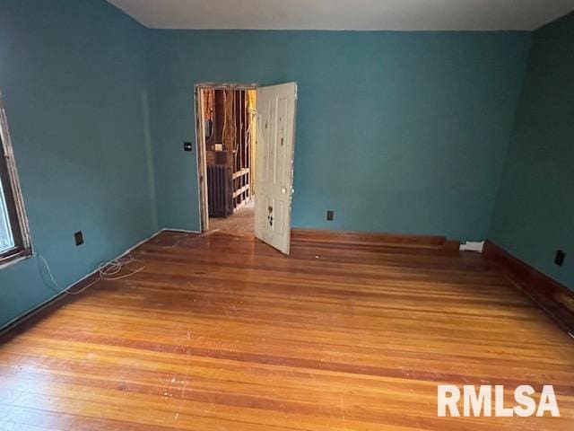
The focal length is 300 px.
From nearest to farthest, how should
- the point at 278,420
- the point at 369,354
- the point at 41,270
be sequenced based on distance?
the point at 278,420, the point at 369,354, the point at 41,270

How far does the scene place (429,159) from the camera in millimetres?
3771

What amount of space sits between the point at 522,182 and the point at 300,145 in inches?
100

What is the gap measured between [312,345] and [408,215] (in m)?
2.53

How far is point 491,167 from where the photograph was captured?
12.2 feet

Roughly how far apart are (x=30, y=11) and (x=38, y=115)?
0.72 metres

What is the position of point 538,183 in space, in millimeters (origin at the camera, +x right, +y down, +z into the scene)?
(2577, -326, 3092)

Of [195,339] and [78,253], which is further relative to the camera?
[78,253]

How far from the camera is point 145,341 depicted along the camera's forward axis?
6.79 feet

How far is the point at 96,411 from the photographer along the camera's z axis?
1538 mm

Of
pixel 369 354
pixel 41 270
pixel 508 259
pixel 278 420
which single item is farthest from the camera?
pixel 508 259

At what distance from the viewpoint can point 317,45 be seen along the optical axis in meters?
3.55

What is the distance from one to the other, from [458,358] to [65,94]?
3.63 m

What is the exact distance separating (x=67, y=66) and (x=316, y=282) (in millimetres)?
2894

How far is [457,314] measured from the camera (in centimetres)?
252

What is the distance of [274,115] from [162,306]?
2.34 meters

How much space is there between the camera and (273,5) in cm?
283

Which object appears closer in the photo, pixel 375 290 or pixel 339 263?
pixel 375 290

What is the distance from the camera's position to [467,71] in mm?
3473

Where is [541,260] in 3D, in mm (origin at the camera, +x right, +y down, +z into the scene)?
(2517, 448, 2988)

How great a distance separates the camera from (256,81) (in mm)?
3711

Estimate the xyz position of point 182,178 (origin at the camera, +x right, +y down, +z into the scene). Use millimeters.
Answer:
(-1404, -500, 4055)
